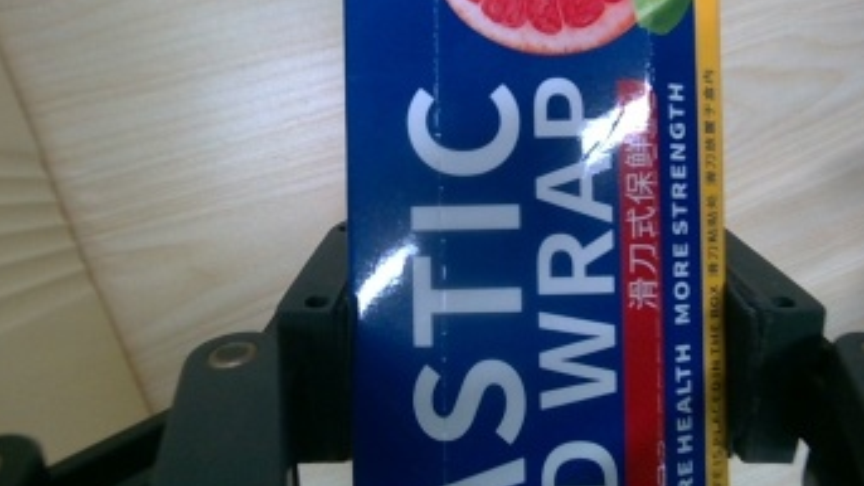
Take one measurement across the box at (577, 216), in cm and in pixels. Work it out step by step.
Actual size ≈ 5.4 cm
Opposite edges: (348, 220), (721, 215)
Size in pixels = √((721 - 348)² + (220 - 215)²) = 373 px
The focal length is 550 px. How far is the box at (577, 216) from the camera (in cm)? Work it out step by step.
Depth = focal length · actual size / size in pixels = 550 · 5.4 / 373 = 8.0 cm
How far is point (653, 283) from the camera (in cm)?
7.8
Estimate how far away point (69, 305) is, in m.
0.19
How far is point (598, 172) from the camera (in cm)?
7.8
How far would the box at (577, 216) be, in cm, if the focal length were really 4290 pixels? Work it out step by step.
Depth = focal length · actual size / size in pixels = 4290 · 5.4 / 373 = 62.1 cm
